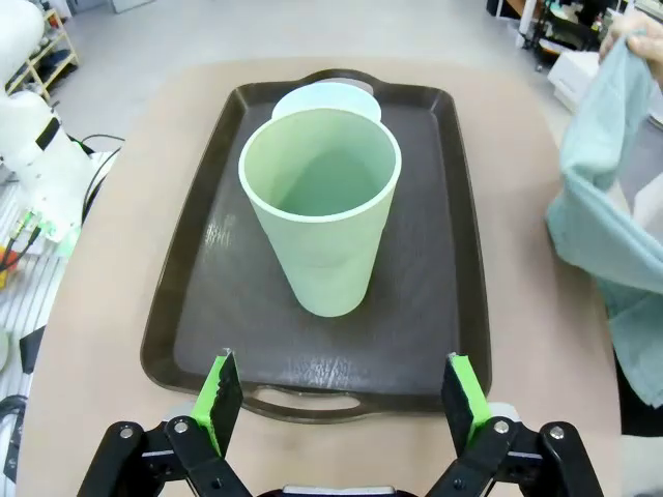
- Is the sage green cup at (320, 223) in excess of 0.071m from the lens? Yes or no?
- yes
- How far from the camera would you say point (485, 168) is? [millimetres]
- 396mm
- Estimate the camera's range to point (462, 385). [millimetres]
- 110mm
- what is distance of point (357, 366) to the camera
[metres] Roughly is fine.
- 0.29m
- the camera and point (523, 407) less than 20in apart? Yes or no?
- yes
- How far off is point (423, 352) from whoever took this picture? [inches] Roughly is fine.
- 12in
